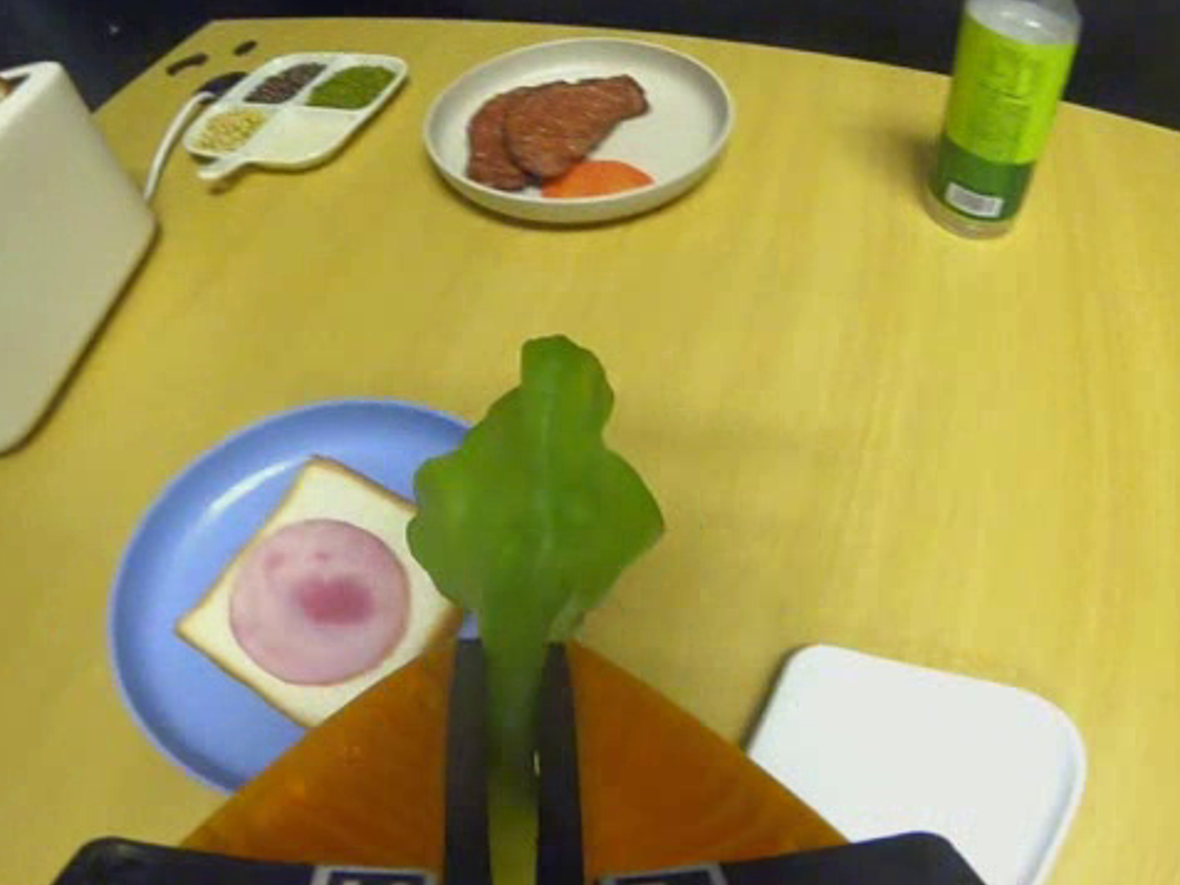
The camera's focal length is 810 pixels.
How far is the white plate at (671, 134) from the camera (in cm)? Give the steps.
True size ≈ 20.8 cm
Edges: (426, 131), (731, 131)
Size in the image = 731 − 426 = 305 px
Distance = focal length × true size / size in the image = 810 × 20.8 / 305 = 55.2 cm
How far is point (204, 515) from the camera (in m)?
0.364
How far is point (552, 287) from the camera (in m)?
0.453
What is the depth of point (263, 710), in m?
0.303
